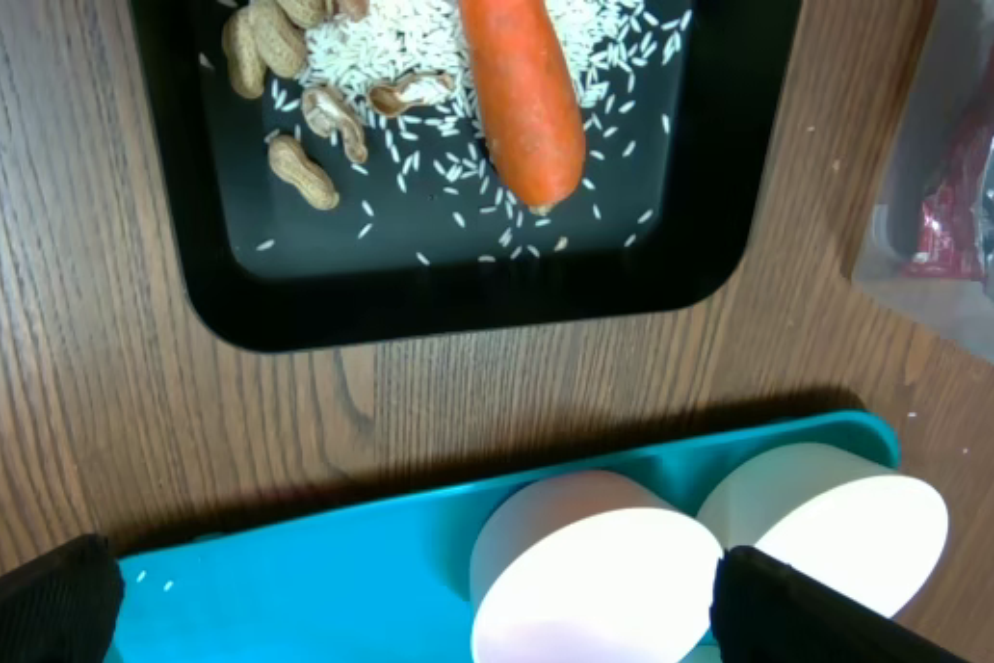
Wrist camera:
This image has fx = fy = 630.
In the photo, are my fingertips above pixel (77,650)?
Yes.
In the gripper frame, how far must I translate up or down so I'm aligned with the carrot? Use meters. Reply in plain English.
Offset is 0.06 meters up.
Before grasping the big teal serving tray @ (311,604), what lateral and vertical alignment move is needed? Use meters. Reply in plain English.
Translate 0.05 meters left and 0.17 meters down.
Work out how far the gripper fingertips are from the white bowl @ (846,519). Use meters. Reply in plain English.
0.27 meters.
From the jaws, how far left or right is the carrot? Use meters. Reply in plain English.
That's 0.03 meters right.
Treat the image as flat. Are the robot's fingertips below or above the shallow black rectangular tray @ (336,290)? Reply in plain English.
In the image, the robot's fingertips are below the shallow black rectangular tray @ (336,290).
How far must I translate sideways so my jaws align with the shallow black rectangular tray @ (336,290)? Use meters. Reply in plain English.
My estimate is 0.03 meters left.
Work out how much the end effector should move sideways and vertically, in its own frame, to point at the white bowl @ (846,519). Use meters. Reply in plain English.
Go 0.19 meters right and 0.12 meters down.
